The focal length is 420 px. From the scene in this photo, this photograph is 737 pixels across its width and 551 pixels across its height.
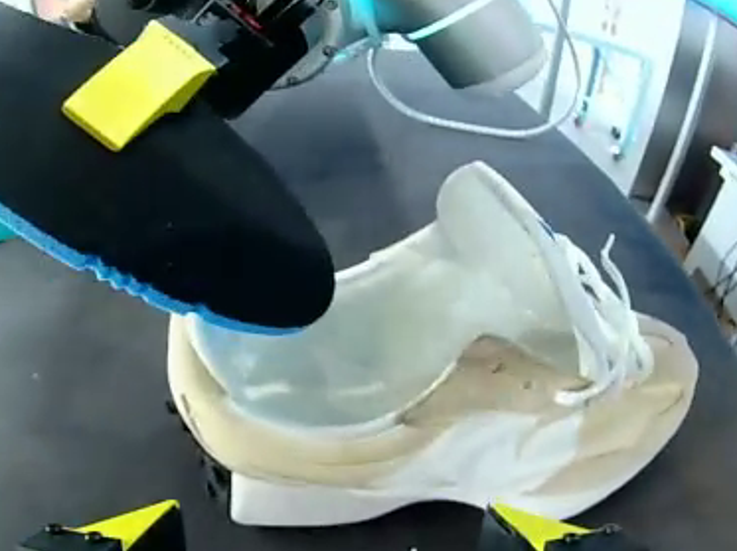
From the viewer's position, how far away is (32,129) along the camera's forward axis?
6.9 centimetres

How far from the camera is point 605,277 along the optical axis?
12.93 inches

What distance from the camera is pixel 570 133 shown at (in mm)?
2504

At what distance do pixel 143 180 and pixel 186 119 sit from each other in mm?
34

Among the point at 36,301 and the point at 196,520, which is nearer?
the point at 196,520

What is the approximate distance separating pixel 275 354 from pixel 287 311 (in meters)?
0.053

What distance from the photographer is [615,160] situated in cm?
225.2

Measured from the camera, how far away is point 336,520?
17.4 cm

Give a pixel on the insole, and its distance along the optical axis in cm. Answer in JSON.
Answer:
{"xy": [83, 164], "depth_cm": 7.6}

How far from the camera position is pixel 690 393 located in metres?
0.182

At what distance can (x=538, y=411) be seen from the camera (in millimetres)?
139

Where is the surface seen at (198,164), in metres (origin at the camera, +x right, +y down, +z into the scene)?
(-0.045, -0.032, 0.105)

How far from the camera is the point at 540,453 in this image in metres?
0.159

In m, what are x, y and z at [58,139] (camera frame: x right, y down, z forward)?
(-0.069, -0.036, 0.074)

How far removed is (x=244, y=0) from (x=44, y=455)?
0.282 metres

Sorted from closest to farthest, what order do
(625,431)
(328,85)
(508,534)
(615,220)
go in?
(508,534), (625,431), (615,220), (328,85)

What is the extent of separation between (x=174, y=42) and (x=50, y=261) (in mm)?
356

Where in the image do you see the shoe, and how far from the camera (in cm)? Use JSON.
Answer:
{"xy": [457, 382], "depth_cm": 13.0}

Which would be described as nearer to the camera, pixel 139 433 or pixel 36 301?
pixel 139 433
